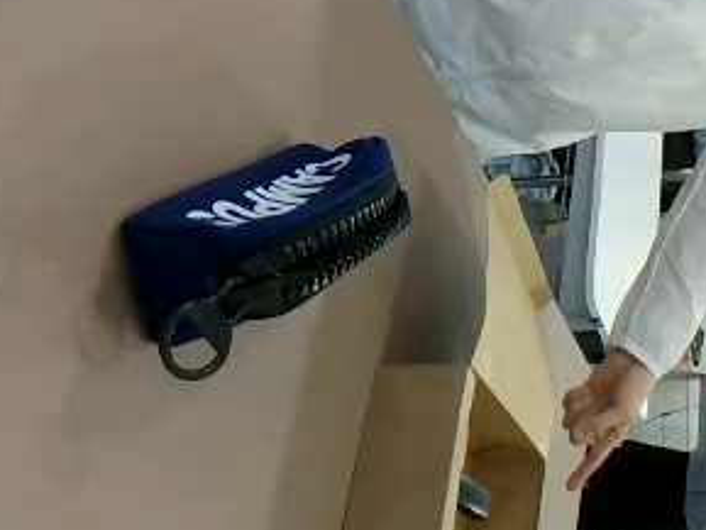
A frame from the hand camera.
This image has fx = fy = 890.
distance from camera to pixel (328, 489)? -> 66.6 centimeters
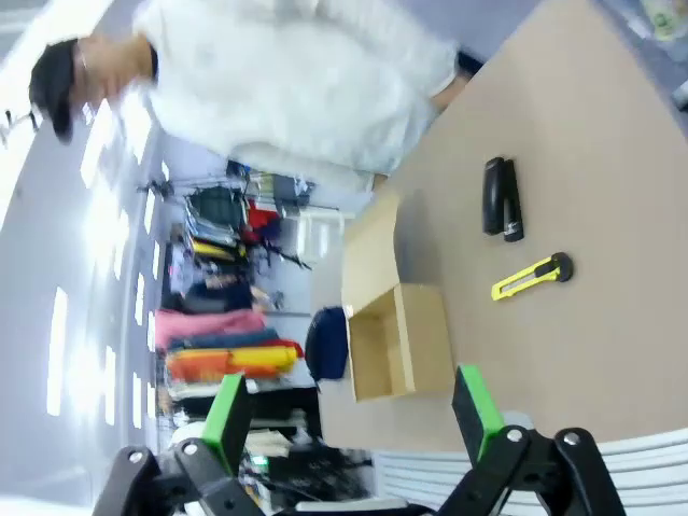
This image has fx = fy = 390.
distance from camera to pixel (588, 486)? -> 6.8 centimeters
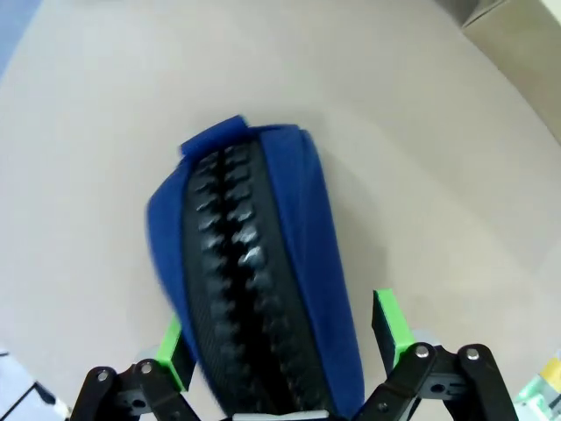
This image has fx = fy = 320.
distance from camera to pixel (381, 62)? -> 18.2 centimeters
